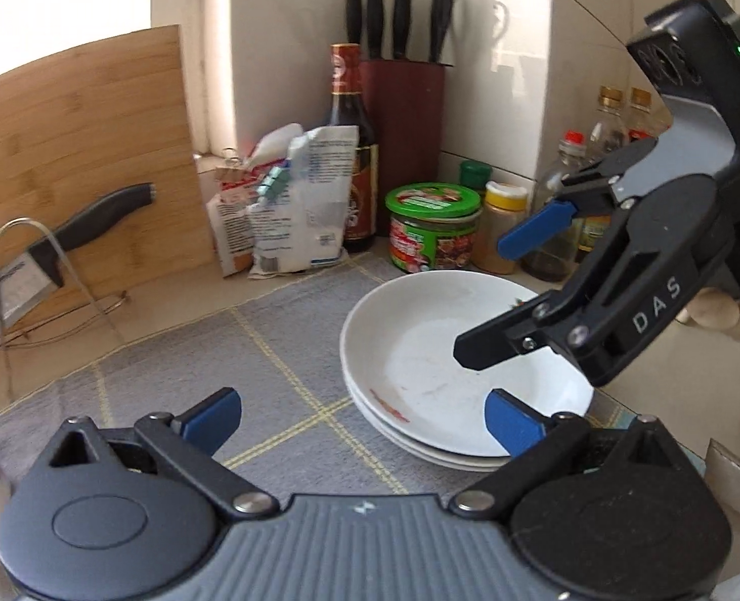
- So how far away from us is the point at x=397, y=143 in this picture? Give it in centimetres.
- 41.8 centimetres.
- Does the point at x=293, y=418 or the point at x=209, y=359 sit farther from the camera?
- The point at x=209, y=359.
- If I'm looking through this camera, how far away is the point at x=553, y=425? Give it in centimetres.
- Its depth is about 9.7 centimetres.
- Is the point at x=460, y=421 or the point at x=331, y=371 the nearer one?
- It's the point at x=460, y=421.
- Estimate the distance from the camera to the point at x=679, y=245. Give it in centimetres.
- The depth is 8.3 centimetres.
